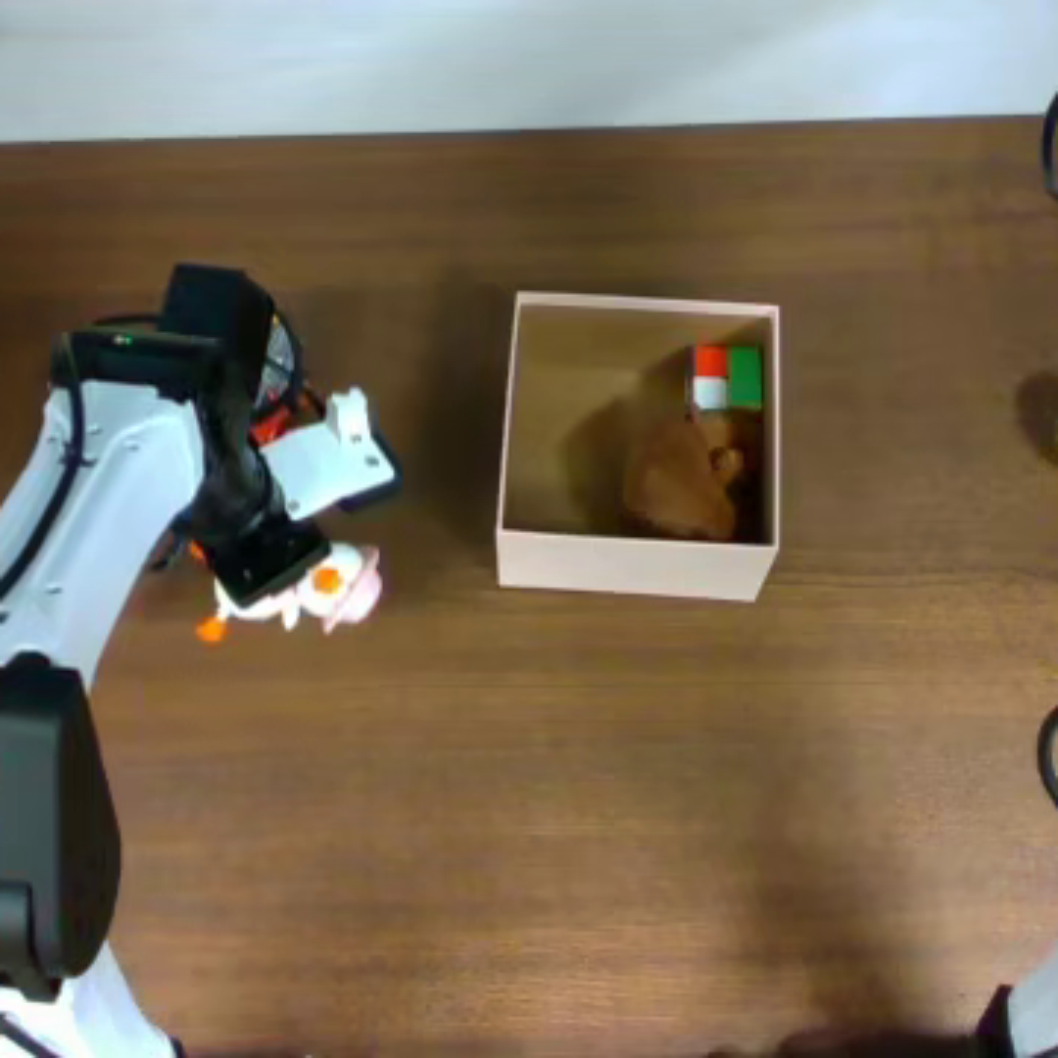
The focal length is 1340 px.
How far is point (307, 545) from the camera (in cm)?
78.5
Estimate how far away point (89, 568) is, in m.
0.527
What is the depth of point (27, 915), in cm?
47.6
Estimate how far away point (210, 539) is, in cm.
76.4
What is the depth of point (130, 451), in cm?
57.7
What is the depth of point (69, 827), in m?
0.474
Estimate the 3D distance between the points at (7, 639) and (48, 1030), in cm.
17.7
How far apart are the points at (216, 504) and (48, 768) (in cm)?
28.1
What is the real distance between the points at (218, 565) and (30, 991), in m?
0.323
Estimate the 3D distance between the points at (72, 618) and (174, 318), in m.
0.250
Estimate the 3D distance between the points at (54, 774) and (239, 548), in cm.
32.5
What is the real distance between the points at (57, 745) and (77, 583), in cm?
8.0
